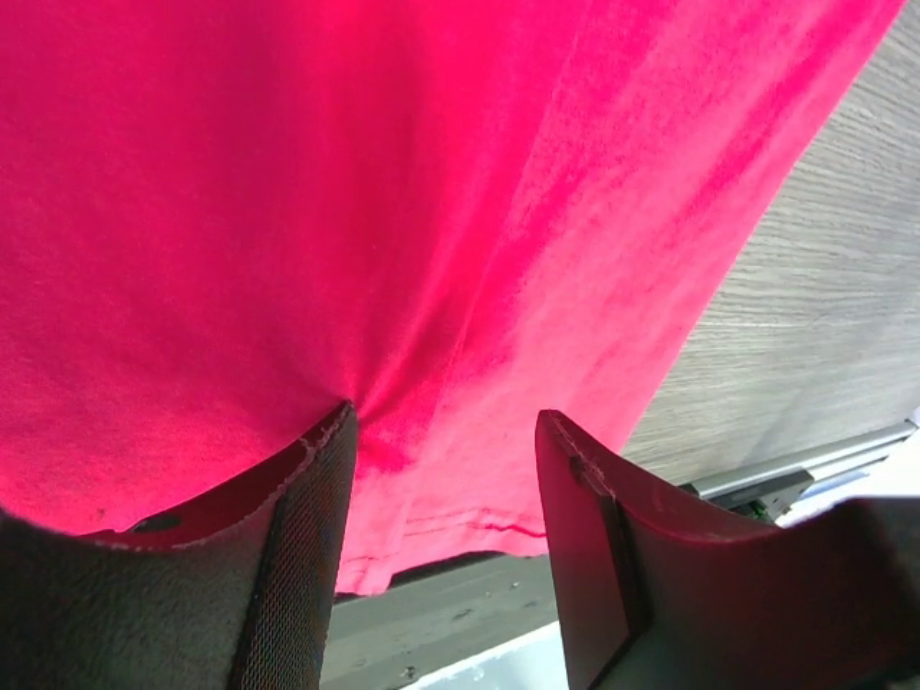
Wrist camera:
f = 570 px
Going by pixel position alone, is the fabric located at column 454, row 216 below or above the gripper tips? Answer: Above.
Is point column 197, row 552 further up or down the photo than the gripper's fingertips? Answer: Down.
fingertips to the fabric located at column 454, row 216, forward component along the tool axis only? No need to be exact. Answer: 2 cm.
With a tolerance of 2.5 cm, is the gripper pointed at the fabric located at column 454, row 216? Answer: No.
